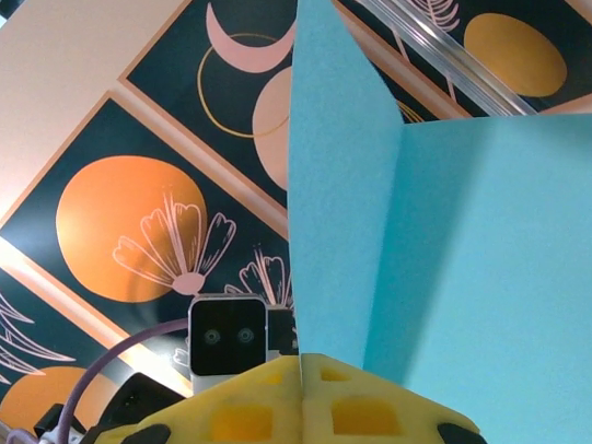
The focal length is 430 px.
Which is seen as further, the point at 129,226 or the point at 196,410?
the point at 129,226

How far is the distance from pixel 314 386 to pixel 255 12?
2.590 ft

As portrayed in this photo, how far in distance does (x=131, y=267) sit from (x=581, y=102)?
780 mm

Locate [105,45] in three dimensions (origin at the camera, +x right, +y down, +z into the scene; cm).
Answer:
(-32.8, -30.5, 73.3)

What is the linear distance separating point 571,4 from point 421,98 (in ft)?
0.915

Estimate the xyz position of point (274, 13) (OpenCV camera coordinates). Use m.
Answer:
(-0.039, -0.368, 0.756)

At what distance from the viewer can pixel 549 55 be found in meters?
0.636

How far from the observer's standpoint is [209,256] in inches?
29.86

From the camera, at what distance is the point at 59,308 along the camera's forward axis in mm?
740

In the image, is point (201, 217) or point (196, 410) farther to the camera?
point (201, 217)

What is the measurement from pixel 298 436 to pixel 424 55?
826 mm

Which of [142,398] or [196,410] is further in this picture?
[142,398]

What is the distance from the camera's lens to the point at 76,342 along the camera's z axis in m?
0.745

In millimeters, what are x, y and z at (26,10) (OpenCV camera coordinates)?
(-459, -361, 721)

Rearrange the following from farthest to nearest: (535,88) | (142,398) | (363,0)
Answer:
(363,0), (535,88), (142,398)

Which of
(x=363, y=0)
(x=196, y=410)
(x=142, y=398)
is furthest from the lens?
(x=363, y=0)

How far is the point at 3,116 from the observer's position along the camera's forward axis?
0.721 meters

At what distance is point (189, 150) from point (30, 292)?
369 millimetres

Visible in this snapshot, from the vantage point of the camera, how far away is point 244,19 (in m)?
0.752

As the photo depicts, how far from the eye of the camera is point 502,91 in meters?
0.766

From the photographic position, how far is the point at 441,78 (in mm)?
791

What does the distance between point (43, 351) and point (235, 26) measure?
66.1 cm

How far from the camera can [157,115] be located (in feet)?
2.441
